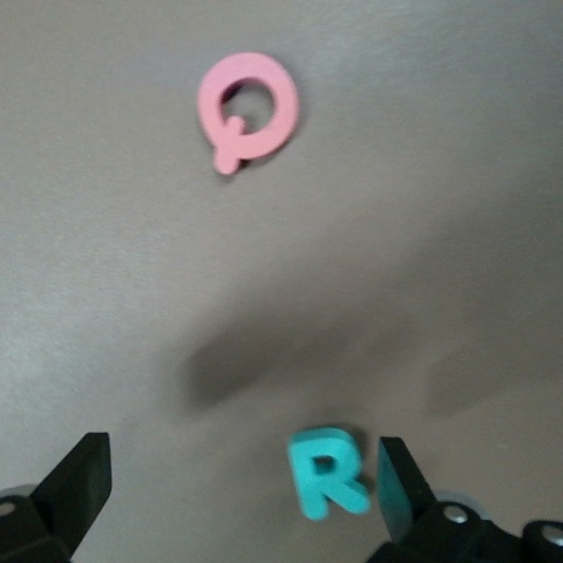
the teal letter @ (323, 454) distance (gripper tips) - 3 cm
